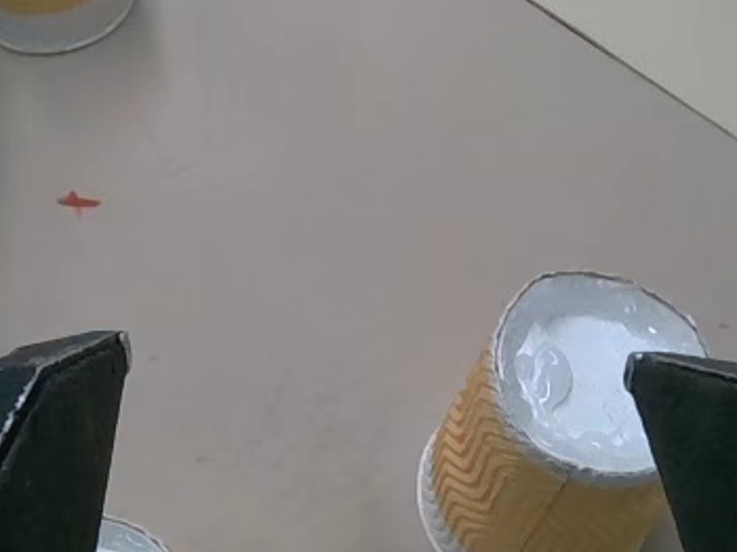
Input: Estimate the distance from the camera to the spot at (373, 11). (Unit: inches)
Output: Around 15.2 inches.
Input: distance from camera to the spot at (706, 79)? (Unit: inches)
Output: Around 14.1 inches.
Input: What is the Euclidean distance between the spot at (706, 79) and the spot at (196, 449)? (Unit: inches)
Output: Around 10.2 inches.
Input: Please estimate how far the spot at (220, 247) lies from the spot at (13, 239). (Unit: inches)
Output: Around 3.1 inches.
